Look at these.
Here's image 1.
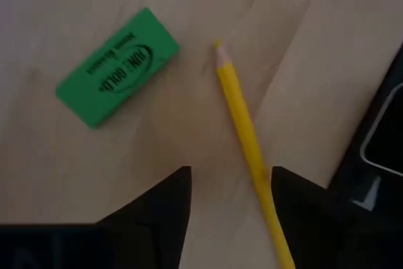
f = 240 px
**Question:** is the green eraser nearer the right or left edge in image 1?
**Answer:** left

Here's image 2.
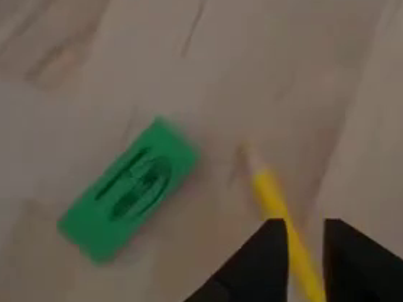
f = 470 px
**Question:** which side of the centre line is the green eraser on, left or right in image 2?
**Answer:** left

